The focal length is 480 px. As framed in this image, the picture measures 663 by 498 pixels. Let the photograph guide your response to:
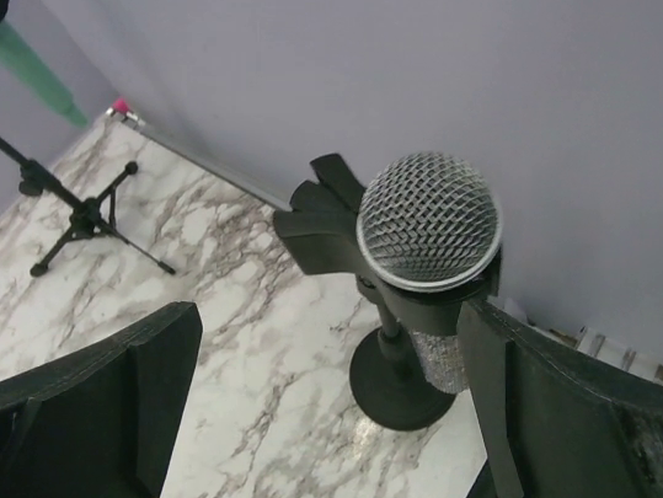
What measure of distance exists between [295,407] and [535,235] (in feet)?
0.95

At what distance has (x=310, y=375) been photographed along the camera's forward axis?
1.680ft

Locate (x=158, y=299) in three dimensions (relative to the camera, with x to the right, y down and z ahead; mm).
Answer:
(-210, 61, 591)

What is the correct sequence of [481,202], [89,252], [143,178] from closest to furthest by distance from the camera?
[481,202] → [89,252] → [143,178]

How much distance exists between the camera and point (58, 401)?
0.08 m

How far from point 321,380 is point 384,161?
23.5 cm

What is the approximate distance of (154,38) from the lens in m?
0.53

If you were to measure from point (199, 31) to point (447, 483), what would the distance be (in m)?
0.48

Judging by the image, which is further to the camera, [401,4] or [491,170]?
[491,170]

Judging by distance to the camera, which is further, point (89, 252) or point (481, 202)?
point (89, 252)

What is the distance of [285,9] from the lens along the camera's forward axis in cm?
35.6

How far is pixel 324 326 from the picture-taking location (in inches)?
21.02

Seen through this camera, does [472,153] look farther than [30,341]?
No

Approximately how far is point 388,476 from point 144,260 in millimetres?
392

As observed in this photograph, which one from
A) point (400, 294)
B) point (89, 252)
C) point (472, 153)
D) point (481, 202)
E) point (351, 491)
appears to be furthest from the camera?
point (89, 252)

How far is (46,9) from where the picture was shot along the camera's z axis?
0.64 m

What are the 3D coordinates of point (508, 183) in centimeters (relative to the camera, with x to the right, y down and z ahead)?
(13.5, -5.0, 36.4)

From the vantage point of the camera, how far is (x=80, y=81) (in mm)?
722

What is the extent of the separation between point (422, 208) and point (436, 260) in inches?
0.71

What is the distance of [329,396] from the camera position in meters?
0.50

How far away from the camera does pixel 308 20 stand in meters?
0.35

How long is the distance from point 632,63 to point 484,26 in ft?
0.26

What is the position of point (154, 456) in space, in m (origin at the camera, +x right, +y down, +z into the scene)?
(-0.042, 0.050, 0.116)
